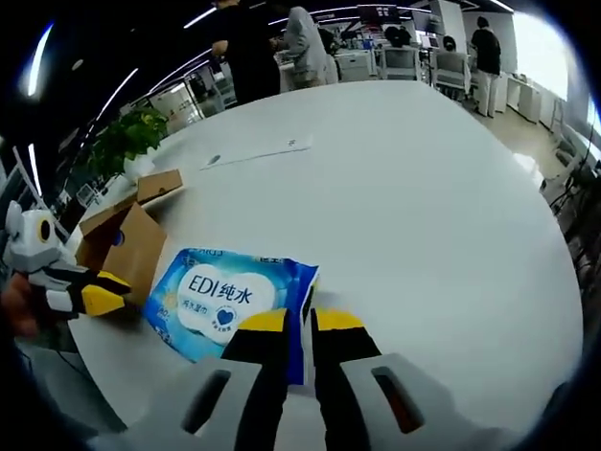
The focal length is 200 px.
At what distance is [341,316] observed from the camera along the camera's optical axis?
96 millimetres

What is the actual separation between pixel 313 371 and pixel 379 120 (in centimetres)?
46.9

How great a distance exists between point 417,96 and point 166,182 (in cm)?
73.2

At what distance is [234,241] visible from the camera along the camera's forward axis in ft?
0.858

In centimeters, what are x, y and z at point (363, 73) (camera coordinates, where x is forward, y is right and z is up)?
(200.7, 83.7, 199.8)

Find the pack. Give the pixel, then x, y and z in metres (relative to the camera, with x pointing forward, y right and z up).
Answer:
[222, 296], at (0.166, -0.070, -0.065)

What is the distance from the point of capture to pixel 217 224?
0.293 meters

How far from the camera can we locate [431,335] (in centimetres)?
12.9

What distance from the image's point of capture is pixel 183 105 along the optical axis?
4462 mm

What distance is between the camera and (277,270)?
0.574ft

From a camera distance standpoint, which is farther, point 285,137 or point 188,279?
point 285,137

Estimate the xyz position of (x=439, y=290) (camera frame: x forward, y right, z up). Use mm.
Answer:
(152, 132, -63)

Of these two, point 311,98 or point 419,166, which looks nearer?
point 419,166

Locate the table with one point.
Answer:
(405, 186)

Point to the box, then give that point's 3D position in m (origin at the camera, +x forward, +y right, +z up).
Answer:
(126, 237), at (0.217, -0.259, -0.021)

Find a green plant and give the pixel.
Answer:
(126, 137)

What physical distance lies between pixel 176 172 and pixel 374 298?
1.434 feet

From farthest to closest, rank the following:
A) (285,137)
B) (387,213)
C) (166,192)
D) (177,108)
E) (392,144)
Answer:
(177,108) > (285,137) > (166,192) > (392,144) > (387,213)

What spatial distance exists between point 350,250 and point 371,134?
0.865 feet

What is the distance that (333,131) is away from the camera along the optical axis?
0.393m

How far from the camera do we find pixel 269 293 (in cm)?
16.1
